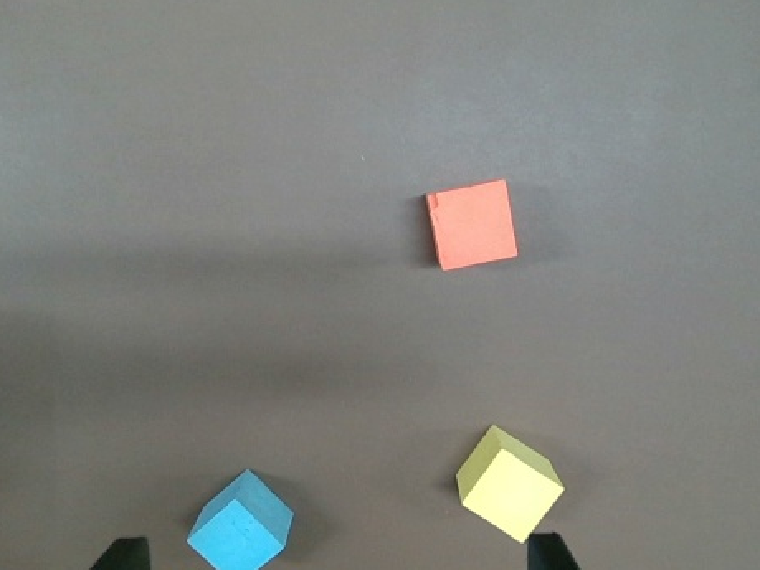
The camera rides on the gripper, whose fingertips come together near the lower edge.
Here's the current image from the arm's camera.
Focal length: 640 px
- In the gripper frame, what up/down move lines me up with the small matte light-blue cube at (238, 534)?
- 17.2 centimetres down
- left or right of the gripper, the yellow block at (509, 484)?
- Right
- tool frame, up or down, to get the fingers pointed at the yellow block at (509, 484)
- Down
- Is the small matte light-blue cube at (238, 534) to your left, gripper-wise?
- Yes
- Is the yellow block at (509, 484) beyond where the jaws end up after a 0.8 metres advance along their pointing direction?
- No
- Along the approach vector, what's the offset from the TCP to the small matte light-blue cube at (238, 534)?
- 35.7 centimetres
